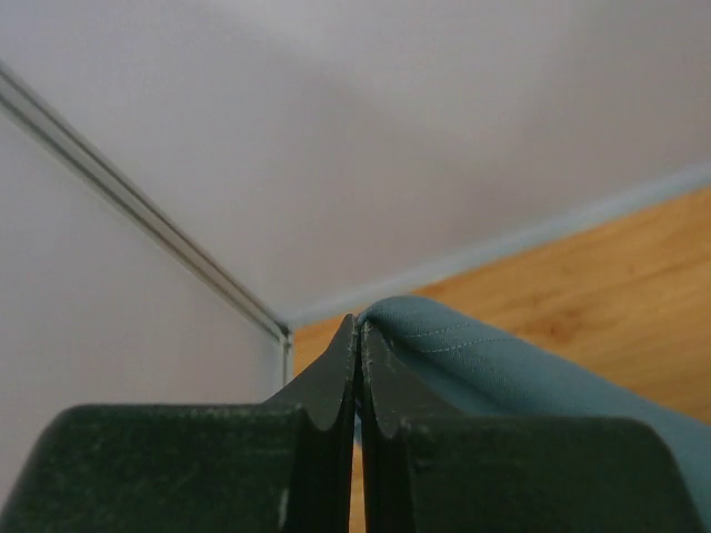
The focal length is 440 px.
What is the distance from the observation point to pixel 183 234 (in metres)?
0.651

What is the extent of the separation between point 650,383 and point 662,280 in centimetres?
15.3

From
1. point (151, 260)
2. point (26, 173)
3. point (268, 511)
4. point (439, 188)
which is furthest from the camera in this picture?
point (439, 188)

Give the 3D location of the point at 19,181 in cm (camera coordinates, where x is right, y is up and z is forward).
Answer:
(-36.1, 9.3, 45.0)

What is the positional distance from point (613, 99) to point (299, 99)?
404 mm

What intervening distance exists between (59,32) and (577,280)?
0.711 metres

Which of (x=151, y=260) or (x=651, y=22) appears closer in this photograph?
(x=651, y=22)

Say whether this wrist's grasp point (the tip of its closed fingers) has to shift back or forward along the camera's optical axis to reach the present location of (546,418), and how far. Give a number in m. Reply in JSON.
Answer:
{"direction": "back", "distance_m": 0.116}

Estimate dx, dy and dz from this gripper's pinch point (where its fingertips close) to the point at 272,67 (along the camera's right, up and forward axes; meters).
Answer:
(-0.101, 0.250, 0.338)

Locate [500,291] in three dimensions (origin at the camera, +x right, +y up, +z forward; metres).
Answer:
(0.217, -0.034, 0.685)

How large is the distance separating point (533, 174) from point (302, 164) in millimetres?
338

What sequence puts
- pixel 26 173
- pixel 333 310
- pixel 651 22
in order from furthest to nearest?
pixel 333 310 → pixel 651 22 → pixel 26 173

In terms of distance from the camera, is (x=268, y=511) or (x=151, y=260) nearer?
(x=268, y=511)

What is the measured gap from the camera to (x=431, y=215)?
2.240 ft

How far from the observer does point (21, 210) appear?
0.441 meters

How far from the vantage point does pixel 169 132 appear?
1.746 feet

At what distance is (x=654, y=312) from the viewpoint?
56.9cm

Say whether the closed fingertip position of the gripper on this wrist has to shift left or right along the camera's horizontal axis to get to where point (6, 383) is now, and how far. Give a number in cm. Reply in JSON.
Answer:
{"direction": "left", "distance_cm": 31.0}

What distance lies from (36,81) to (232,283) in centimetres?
37.9

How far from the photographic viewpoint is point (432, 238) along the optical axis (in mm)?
718

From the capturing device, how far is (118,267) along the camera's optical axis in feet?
1.750

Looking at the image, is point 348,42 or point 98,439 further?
point 348,42

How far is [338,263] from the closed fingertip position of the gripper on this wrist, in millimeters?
599

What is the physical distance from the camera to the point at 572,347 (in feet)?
1.929

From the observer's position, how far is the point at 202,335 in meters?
0.641

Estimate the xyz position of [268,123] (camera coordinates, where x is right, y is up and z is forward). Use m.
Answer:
(-0.118, 0.182, 0.538)

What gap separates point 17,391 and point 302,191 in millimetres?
395
